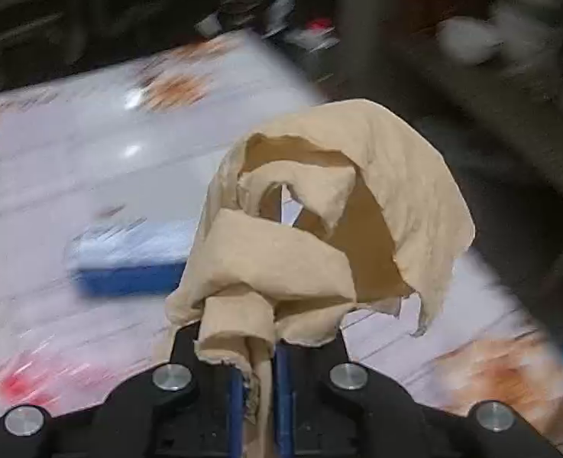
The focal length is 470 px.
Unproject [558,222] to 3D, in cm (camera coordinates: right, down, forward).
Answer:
(71.8, 0.1, 107.1)

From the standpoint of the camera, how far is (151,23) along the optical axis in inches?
49.65

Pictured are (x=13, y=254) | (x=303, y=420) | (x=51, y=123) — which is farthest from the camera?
(x=51, y=123)

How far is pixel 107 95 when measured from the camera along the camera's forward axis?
531 millimetres

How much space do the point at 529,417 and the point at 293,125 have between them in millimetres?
300

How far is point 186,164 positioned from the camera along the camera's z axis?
45.5cm

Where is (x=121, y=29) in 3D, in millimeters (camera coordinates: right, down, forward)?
(-472, -586, 1247)

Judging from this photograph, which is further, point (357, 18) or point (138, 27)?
point (138, 27)

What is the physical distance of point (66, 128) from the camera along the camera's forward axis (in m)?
0.48

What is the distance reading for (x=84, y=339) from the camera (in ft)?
1.04

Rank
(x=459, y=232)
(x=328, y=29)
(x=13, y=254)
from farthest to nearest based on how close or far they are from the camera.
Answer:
(x=328, y=29) → (x=13, y=254) → (x=459, y=232)

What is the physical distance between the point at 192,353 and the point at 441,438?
0.05 metres

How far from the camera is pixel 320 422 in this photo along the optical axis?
0.08 metres

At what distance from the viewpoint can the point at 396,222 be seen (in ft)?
0.37

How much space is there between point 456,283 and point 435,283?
0.28 m

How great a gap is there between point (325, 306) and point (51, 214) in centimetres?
37.1

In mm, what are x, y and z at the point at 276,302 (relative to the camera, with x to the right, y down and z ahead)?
(-1, 15, 97)

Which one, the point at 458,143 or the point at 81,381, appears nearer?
the point at 81,381

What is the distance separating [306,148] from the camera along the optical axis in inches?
4.62

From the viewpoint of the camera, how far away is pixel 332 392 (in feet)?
0.26

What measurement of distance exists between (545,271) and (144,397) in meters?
1.10

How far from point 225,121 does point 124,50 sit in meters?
0.99

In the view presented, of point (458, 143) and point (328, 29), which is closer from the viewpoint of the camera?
point (328, 29)
